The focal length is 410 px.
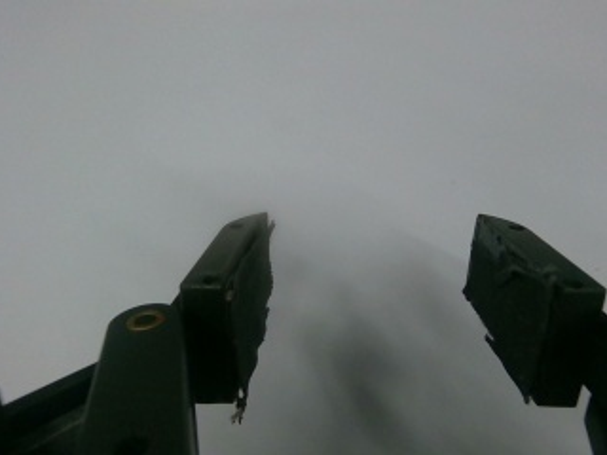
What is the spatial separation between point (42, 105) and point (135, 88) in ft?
0.13

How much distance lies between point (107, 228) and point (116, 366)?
102 millimetres

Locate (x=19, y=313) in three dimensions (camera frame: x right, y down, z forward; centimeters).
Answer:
(-8.8, 2.7, 13.3)

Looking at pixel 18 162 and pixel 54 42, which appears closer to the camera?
pixel 18 162

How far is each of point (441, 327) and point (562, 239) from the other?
0.204 feet

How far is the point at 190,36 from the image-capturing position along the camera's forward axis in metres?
0.21

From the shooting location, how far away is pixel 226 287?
2.85 inches

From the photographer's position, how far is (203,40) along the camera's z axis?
0.685 ft

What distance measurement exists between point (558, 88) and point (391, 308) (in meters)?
0.15

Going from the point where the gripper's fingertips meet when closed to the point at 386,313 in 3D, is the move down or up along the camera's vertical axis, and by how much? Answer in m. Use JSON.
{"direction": "down", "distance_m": 0.022}

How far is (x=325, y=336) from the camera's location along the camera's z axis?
129mm

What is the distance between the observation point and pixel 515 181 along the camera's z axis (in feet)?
0.54

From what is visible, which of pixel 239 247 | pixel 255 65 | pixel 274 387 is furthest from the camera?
pixel 255 65

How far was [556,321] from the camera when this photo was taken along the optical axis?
0.07 m

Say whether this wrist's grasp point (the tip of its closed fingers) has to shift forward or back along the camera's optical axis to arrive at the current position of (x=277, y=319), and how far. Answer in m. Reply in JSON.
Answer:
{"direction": "forward", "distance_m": 0.020}

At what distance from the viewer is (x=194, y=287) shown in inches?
2.81

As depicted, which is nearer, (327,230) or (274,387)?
(274,387)

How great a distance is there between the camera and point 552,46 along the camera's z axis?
0.704 ft

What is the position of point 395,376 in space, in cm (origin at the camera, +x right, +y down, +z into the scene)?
(2.8, 4.5, 12.2)

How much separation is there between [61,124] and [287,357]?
0.14 meters

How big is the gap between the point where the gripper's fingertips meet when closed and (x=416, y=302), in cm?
3.7

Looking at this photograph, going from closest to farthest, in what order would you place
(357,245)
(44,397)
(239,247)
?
(44,397)
(239,247)
(357,245)

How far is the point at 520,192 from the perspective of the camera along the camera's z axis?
0.525ft

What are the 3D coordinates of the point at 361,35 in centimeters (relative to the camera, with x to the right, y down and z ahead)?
(3.1, -10.1, 21.5)

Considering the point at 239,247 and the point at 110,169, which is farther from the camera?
the point at 110,169

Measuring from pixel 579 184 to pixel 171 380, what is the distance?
0.568 ft

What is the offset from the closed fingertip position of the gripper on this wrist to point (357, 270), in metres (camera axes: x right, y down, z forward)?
(0.003, 0.008, 0.030)
